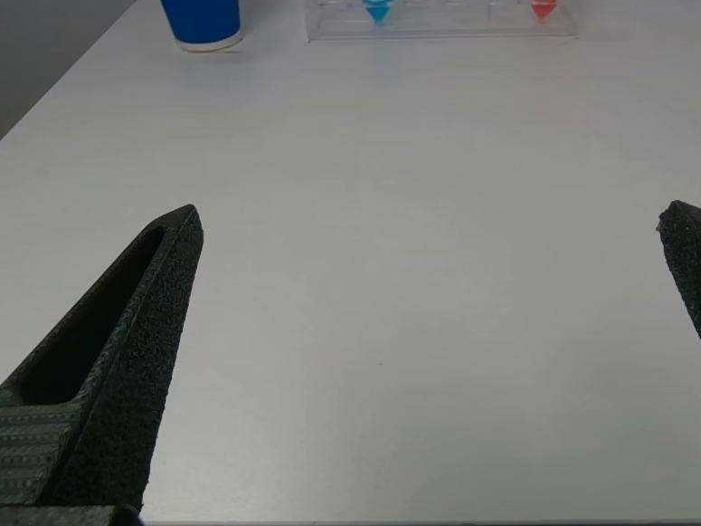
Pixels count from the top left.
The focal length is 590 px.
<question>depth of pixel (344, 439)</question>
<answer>Relative to the camera, pixel (344, 439) sits at a depth of 233 mm.</answer>
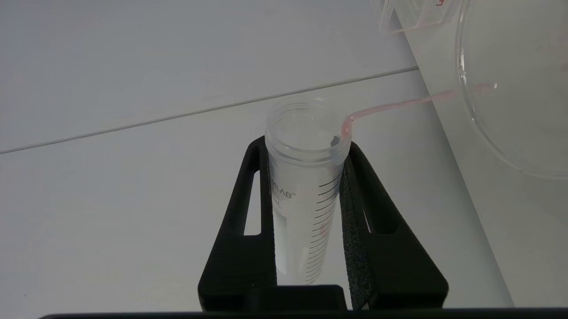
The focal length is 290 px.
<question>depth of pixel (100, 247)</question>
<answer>Relative to the camera, pixel (100, 247) sits at a depth of 405 mm.</answer>
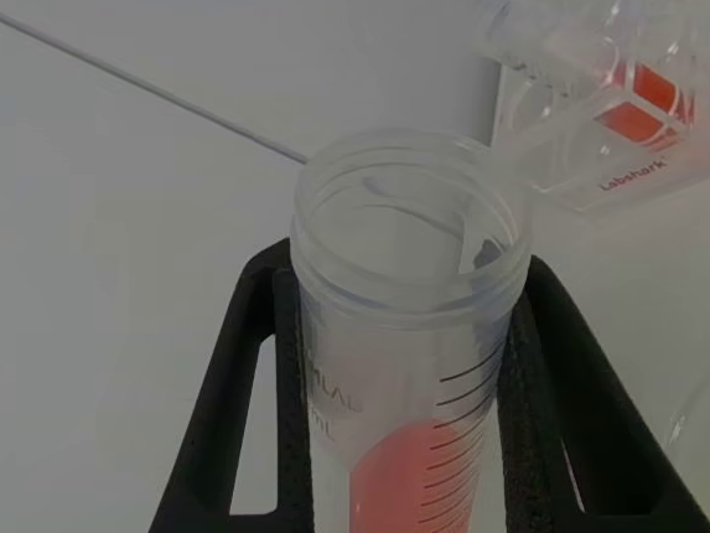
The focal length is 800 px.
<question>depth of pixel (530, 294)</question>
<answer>Relative to the camera, pixel (530, 294) sits at a depth of 117 mm.</answer>
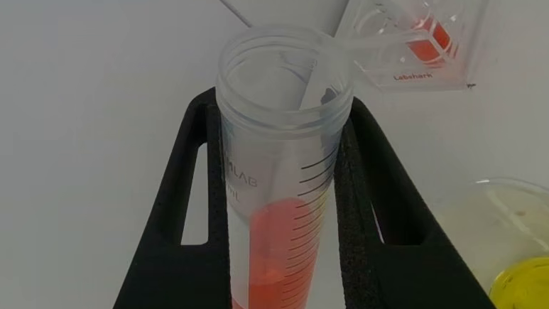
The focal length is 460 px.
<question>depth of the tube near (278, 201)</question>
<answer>Relative to the camera, the tube near (278, 201) sits at a depth of 122 mm.</answer>
